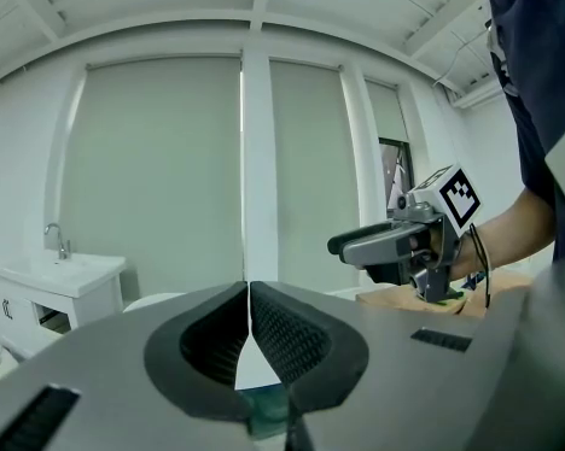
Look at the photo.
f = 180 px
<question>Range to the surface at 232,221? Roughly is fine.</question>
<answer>127 cm</answer>
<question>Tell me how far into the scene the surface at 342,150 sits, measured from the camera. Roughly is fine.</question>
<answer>152 cm</answer>
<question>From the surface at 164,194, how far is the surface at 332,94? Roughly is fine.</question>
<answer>173 cm</answer>
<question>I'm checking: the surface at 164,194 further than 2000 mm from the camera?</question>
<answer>no</answer>
